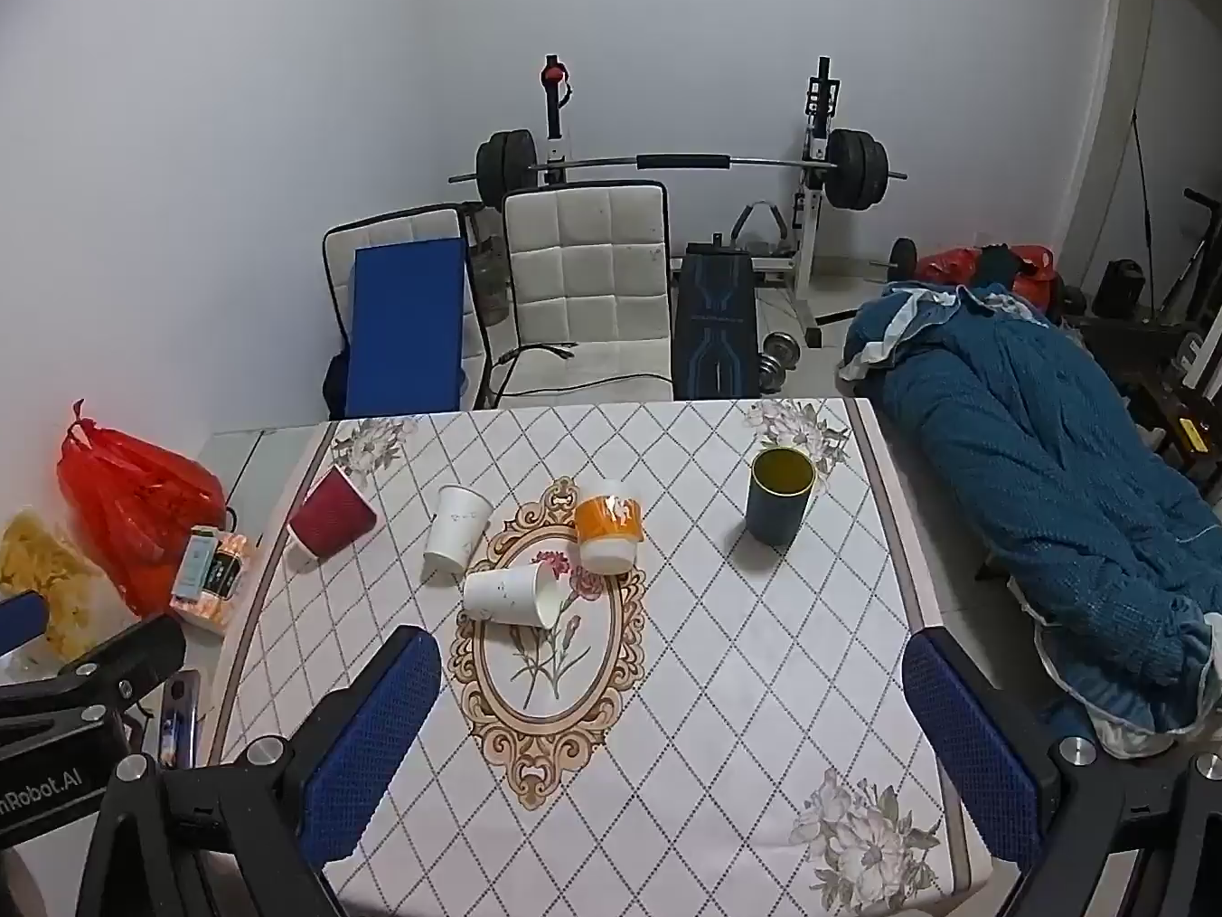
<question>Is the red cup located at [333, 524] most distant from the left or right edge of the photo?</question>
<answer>right</answer>
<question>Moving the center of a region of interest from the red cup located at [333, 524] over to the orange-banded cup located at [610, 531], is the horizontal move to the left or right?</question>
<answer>right</answer>
